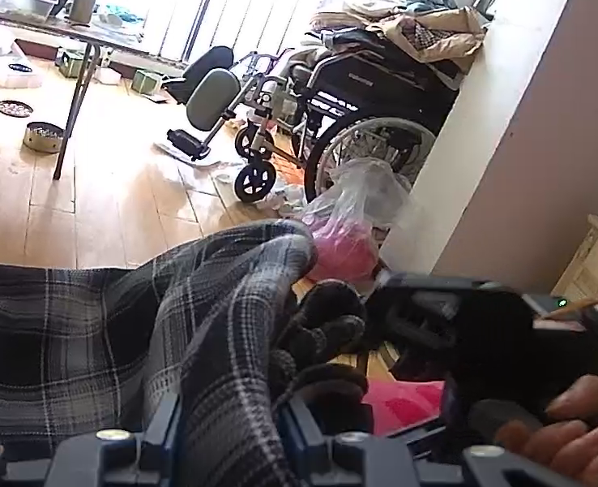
Q1. What depth would a depth sensor at the camera report for point (326, 76)?
A1. 187 centimetres

Q2. Please report the distance between the lens and point (552, 53).
A2. 147 centimetres

Q3. Can you tell how far point (506, 121) is from the camera?
A3. 155 centimetres

